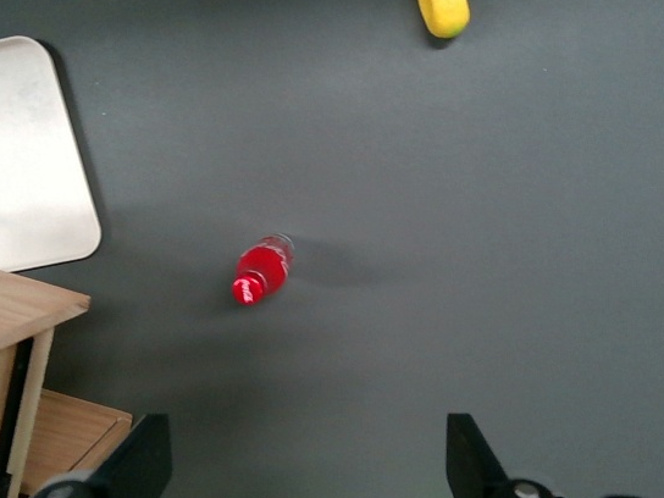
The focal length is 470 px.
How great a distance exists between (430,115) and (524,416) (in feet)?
1.396

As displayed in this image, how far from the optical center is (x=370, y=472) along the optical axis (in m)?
0.654

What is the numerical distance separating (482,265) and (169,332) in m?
0.421

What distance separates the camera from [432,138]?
22.80 inches

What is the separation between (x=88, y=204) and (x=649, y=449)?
830 mm

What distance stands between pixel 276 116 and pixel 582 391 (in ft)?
1.792

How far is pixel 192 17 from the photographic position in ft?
1.830

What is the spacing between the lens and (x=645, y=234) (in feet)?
1.960

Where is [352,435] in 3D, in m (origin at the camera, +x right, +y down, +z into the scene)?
(0.028, 0.259, 0.645)

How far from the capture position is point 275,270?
462mm

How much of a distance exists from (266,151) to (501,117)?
0.948 feet

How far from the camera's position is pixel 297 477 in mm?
656

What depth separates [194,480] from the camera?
2.158 feet

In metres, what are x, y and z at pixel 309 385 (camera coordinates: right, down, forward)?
(-0.031, 0.185, 0.633)

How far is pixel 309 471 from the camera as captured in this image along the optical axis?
0.654 metres

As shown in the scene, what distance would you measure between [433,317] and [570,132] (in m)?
0.286

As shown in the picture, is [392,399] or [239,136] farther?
[392,399]

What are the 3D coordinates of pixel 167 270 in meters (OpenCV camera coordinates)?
(-0.213, 0.028, 0.609)

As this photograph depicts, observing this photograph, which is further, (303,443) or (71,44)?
(303,443)

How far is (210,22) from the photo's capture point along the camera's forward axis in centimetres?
55.8

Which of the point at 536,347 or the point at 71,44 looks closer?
the point at 71,44
